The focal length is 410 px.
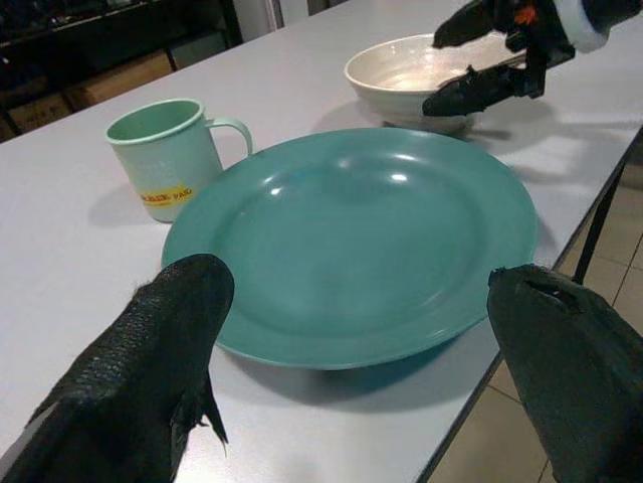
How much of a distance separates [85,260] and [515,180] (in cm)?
32.0

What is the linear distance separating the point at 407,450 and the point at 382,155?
222 mm

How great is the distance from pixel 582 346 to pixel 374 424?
142 mm

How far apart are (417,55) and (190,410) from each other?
444 millimetres

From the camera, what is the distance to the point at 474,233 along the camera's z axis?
0.826ft

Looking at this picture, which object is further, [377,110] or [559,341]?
[377,110]

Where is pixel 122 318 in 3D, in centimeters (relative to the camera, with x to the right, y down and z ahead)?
(-3.4, 1.2, 6.9)

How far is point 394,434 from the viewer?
0.611ft

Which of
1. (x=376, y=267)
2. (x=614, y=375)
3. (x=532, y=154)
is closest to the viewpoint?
(x=614, y=375)

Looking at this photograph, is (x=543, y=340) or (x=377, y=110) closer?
(x=543, y=340)

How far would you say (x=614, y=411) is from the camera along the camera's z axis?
60 millimetres

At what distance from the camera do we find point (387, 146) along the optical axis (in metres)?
0.333

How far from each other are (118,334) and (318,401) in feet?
0.507

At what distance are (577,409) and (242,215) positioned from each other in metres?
0.269

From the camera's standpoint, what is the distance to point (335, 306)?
23.8cm

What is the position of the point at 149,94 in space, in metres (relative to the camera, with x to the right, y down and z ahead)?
(-0.278, -0.235, 0.641)

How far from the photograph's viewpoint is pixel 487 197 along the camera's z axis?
0.265 m

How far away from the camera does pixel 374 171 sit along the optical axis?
33.0cm

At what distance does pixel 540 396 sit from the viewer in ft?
0.259

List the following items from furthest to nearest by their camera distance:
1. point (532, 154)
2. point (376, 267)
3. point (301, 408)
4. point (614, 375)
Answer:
point (532, 154), point (376, 267), point (301, 408), point (614, 375)

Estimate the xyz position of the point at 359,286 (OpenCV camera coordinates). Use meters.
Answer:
(0.020, 0.025, 0.247)

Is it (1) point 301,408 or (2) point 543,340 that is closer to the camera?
(2) point 543,340

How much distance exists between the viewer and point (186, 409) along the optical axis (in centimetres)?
7.4
